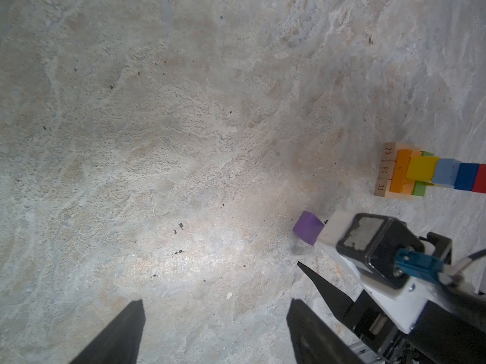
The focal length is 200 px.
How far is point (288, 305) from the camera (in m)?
0.28
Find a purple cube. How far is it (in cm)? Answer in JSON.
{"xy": [309, 226], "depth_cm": 25.3}
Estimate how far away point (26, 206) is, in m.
0.16
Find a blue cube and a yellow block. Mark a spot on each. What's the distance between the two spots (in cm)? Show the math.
Blue cube: pixel (446, 168), depth ≈ 24.6 cm
Yellow block: pixel (422, 164), depth ≈ 26.8 cm
Gap in the image plane ≈ 1.0 cm
Depth gap = 26.8 − 24.6 = 2.2 cm
Distance = √(gap in the image plane² + depth gap²) = √(1.0² + 2.2²) = 2.4 cm
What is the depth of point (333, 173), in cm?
27.4
